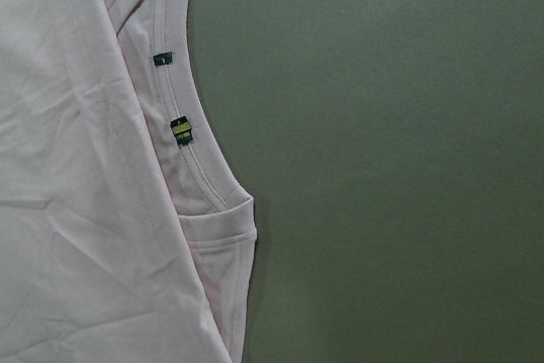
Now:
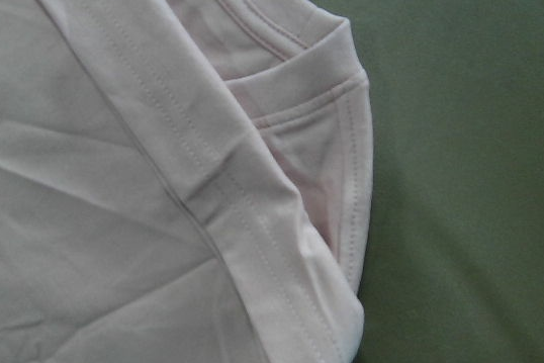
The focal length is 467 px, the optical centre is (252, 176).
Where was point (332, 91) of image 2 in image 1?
[234, 237]
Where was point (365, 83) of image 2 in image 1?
[253, 238]
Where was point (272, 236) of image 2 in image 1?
[185, 310]
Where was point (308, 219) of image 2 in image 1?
[209, 307]
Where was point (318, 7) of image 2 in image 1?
[239, 185]
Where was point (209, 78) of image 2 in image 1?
[170, 214]
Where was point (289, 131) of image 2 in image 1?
[207, 253]
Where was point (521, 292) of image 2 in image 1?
out of view
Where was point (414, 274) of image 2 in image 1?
[257, 354]
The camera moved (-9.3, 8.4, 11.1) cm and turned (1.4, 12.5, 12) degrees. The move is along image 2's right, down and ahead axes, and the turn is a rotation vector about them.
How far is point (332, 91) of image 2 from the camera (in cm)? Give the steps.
In image 1: (234, 237)
Lens distortion: small
With the camera's turn undone = (234, 237) rotated by (-1.4, -12.5, -12) degrees = (145, 264)
Parallax in x = 145 - 332 = -187 px
Pixels from centre = 145 - 252 = -107 px
Depth = (focal length × move right - pixels from centre × move ahead) / parallax = (467 × (-9.3) - (-107) × 11.1) / (-187) = (-4343.1 - (-1187.7)) / (-187) = -3155.4 / (-187) = 16.9 cm
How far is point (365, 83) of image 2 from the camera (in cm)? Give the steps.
In image 1: (253, 238)
Lens distortion: small
With the camera's turn undone = (253, 238) rotated by (-1.4, -12.5, -12) degrees = (165, 260)
Parallax in x = 165 - 365 = -200 px
Pixels from centre = 165 - 252 = -87 px
Depth = (focal length × move right - pixels from centre × move ahead) / parallax = (467 × (-9.3) - (-87) × 11.1) / (-200) = (-4343.1 - (-965.7)) / (-200) = -3377.4 / (-200) = 16.9 cm
